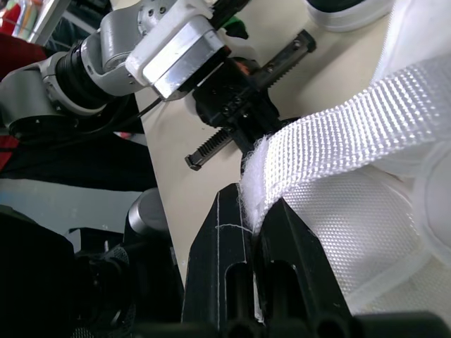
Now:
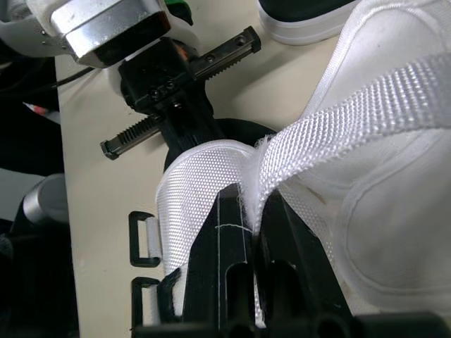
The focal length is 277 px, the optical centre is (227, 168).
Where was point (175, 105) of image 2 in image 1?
[244, 115]
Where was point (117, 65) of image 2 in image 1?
[191, 91]
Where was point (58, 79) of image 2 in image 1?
[142, 110]
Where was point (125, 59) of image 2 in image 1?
[197, 85]
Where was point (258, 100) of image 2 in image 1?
[322, 93]
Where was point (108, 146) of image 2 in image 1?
[192, 160]
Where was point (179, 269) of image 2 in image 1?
hidden
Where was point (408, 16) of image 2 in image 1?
out of view
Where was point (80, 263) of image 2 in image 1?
[183, 263]
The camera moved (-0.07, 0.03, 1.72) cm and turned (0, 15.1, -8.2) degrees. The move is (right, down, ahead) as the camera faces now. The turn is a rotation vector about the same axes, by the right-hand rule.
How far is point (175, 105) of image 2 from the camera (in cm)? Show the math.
Match in image 1: (244, 115)
Lens distortion: small
Without the rotation = (244, 115) rotated by (0, -15.1, 8.2) degrees = (178, 112)
Shift in y = 112 - 105 = 7 px, too small to triangulate
Depth ~ 16.5 cm
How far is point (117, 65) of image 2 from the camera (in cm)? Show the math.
Match in image 1: (191, 91)
Lens distortion: small
Without the rotation = (191, 91) rotated by (0, -15.1, 8.2) degrees = (125, 76)
Shift in y = 76 - 65 = 11 px
Pixels from centre = 76 - 168 = -92 px
Depth = (focal length * move down - pixels from centre * move ahead) / shift = (277 * 0.03 - (-92) * 1.72) / 11 = (8.31 - (-158.24)) / 11 = 166.55 / 11 = 15.1 cm
